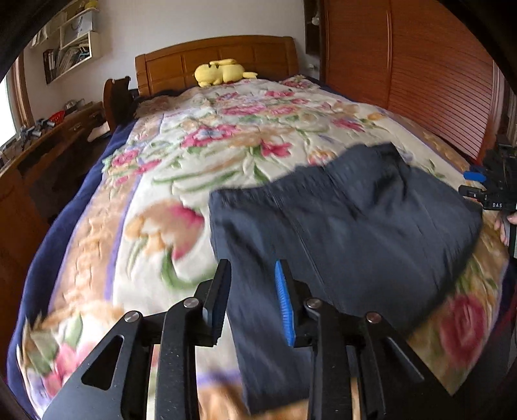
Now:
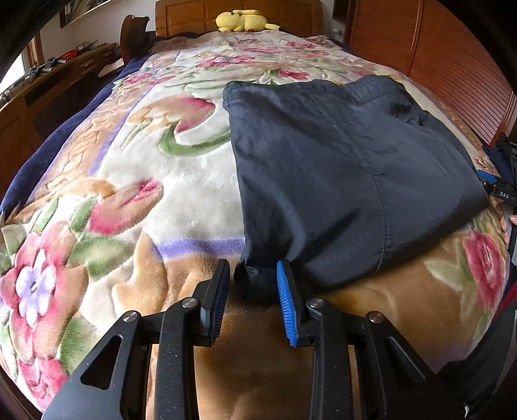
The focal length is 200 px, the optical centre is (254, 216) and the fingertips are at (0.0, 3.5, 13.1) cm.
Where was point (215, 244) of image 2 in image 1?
[227, 375]
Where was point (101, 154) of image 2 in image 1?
[110, 277]
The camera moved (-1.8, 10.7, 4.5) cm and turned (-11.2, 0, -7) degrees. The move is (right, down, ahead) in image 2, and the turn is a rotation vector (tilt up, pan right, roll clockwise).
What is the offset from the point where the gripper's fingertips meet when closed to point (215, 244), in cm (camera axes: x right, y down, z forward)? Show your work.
In image 1: (227, 375)
Lens distortion: too large to triangulate
Depth by eye: about 13.9 cm
Right of the camera = (x - centre x) * depth / focal length = (215 - 254) * 13.9 / 200 = -2.7 cm
Down from the camera = (y - centre y) * depth / focal length = (244 - 216) * 13.9 / 200 = 1.9 cm
From the fingertips = (right, down, depth) - fingertips = (-2.7, 1.9, 13.9) - (0.0, 3.5, 13.1) = (-2.7, -1.6, 0.8) cm
Is that point where the fingertips would close? maybe
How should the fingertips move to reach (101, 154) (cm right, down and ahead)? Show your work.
In image 1: (110, 277)
Lens distortion: too large to triangulate
Depth by eye: about 21.6 cm
Right of the camera: about -22.0 cm
Down from the camera: about -8.9 cm
From the fingertips = (right, down, depth) - fingertips = (-22.0, -8.9, 21.6) - (0.0, 3.5, 13.1) = (-22.0, -12.4, 8.5) cm
Is that point where the fingertips would close? no
